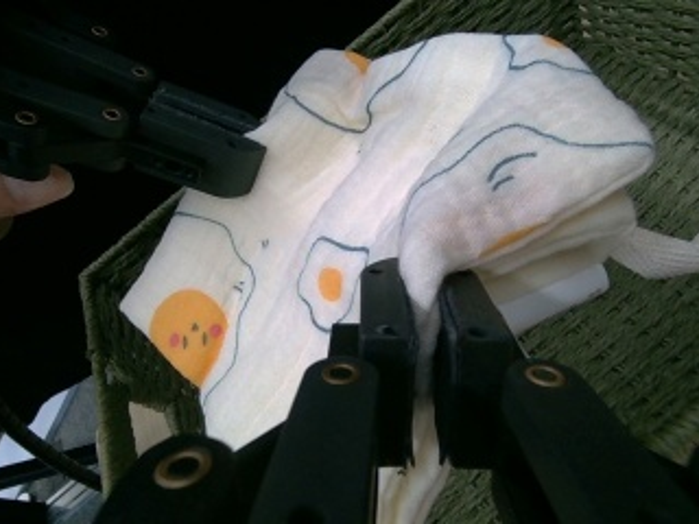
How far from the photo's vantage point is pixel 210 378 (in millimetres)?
179

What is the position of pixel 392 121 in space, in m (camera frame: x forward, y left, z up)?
(0.159, -0.014, 0.047)

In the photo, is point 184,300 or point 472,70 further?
point 184,300

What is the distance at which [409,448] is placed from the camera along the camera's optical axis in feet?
0.262

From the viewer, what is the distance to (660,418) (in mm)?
217

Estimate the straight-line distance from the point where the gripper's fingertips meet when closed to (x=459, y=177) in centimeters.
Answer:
2.9

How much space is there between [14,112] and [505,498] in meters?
0.149

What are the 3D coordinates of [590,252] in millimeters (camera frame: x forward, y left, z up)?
(113, -59, 2)

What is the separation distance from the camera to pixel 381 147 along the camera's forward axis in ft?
0.523

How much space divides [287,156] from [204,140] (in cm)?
3.0

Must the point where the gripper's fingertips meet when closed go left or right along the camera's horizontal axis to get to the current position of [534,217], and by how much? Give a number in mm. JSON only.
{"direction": "right", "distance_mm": 25}

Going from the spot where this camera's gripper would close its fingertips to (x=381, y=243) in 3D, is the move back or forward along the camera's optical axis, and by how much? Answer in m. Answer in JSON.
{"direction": "forward", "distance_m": 0.024}

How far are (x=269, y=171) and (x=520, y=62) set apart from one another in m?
0.093

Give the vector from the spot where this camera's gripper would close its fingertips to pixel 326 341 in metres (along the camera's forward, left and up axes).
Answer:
(0.028, 0.019, -0.017)

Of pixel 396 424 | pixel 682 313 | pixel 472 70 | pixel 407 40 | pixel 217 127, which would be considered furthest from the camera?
pixel 407 40

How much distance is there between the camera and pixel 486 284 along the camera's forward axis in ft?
0.358

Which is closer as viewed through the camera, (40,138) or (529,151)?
(529,151)

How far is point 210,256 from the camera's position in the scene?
0.612 ft

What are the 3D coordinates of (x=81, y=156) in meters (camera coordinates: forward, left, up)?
(0.143, 0.079, 0.031)

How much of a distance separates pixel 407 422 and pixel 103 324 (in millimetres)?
254

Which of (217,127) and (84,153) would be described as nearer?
(84,153)

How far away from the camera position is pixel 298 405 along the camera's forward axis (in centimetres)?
6.3

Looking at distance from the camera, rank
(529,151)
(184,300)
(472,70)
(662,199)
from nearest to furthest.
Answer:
(529,151) < (472,70) < (184,300) < (662,199)

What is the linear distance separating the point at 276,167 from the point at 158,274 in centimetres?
6.6

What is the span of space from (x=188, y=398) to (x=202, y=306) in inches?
5.54

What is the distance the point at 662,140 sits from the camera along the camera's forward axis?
0.947ft

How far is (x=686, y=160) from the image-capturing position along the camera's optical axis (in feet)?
0.896
